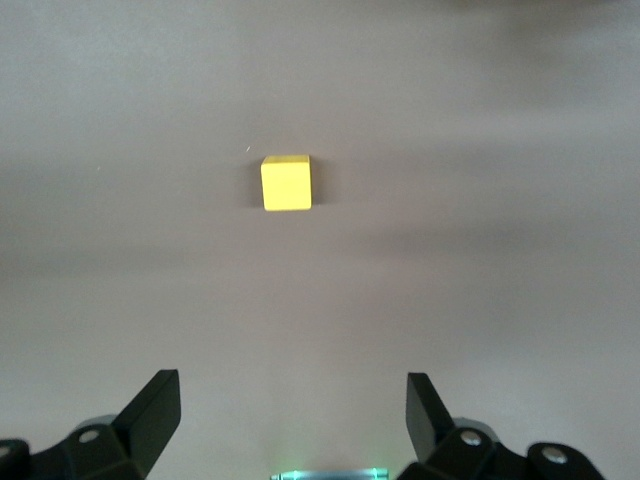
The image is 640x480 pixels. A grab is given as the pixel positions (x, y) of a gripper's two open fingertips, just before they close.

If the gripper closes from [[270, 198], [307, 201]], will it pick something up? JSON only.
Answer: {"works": false, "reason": "too_narrow"}

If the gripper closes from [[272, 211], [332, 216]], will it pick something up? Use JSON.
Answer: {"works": false, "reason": "slips"}

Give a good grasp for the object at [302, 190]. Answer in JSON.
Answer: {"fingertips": [[256, 182], [320, 179]]}

